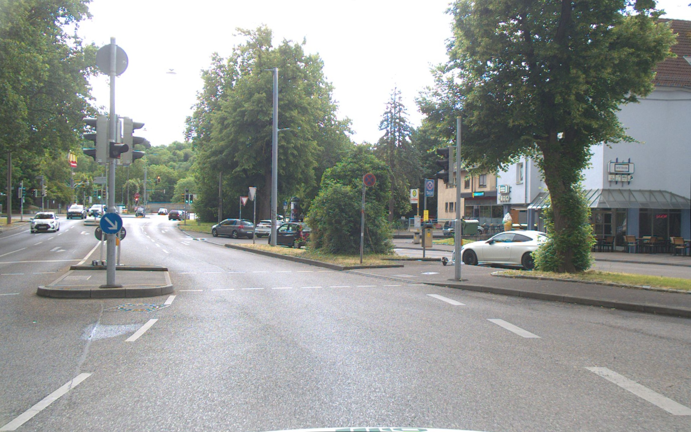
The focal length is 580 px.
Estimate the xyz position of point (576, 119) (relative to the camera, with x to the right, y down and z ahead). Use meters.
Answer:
(5.84, -2.29, 15.02)

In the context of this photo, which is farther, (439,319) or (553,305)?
(553,305)

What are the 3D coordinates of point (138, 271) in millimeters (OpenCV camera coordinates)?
(-5817, 1527, 15903)

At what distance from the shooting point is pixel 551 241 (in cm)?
1636

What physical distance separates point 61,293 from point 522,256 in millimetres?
16221

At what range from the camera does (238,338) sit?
7.42 meters

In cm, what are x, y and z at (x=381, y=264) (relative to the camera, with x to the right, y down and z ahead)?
(99, 160, 1895)

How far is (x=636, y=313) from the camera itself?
10.3 metres

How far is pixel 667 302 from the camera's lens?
34.9 feet

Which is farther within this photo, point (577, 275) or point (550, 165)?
point (550, 165)

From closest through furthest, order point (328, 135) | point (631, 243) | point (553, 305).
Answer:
1. point (553, 305)
2. point (631, 243)
3. point (328, 135)

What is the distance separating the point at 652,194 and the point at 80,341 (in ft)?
106

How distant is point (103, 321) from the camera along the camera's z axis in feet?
27.8

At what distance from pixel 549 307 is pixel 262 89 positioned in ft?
145

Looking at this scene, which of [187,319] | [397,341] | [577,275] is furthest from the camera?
[577,275]

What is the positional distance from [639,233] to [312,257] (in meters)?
20.3

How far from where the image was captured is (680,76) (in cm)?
3340

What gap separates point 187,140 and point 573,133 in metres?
56.2

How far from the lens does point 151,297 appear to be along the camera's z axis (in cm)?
1116

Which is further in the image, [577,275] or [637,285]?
[577,275]

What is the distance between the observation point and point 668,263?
25.2 meters

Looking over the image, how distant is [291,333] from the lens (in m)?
7.78

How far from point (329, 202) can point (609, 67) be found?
11306mm
